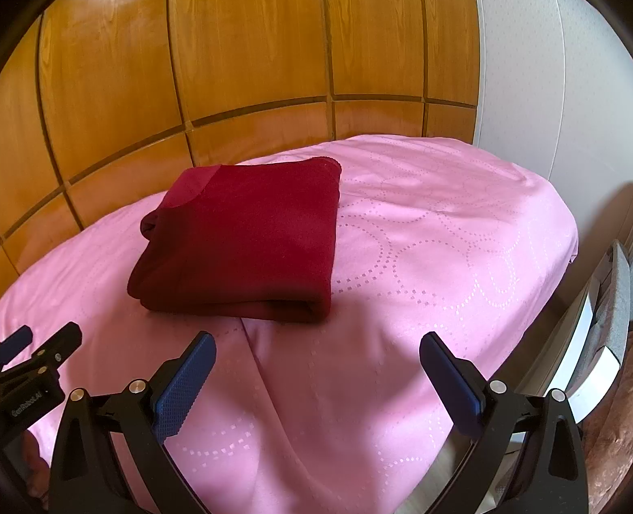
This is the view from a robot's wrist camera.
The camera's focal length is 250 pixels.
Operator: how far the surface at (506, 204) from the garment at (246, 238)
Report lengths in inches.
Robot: 17.3
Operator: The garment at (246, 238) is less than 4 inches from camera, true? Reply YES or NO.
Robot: NO
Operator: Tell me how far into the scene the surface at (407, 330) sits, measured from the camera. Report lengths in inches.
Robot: 7.7
